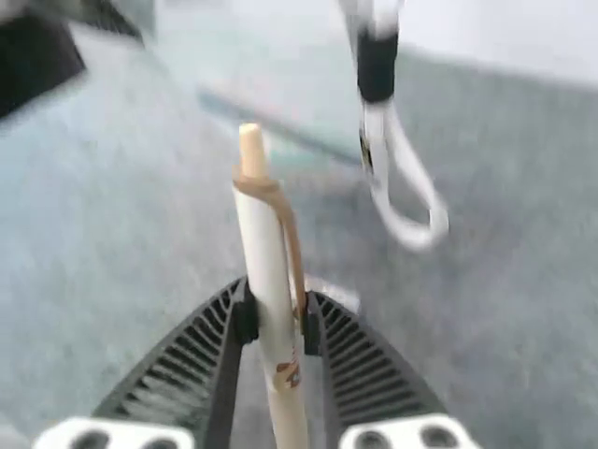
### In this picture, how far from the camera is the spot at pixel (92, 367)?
0.290 m.

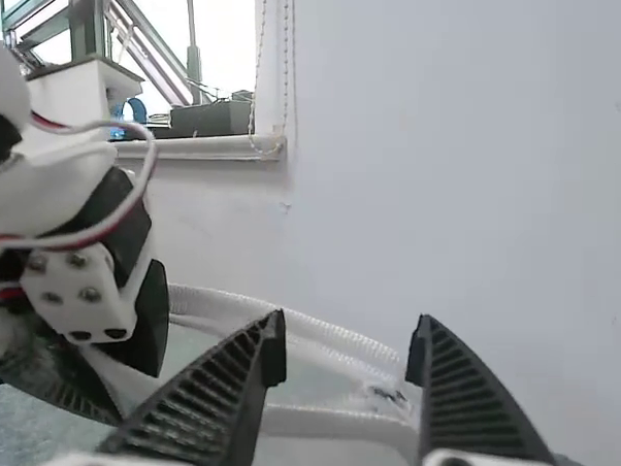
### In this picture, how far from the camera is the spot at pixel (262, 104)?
0.618 m.

